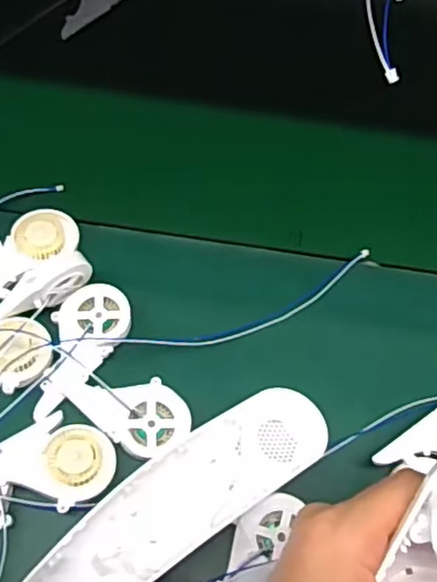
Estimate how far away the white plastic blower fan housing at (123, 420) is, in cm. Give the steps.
Edges: (74, 384), (156, 456)
Actual span ≈ 6.6 cm
Span in pixels = √((156 − 74)² + (456 − 384)²) = 109 px
Focal length ≈ 620 px
Distance = focal length × actual span / span in pixels = 620 × 6.6 / 109 = 37.5 cm
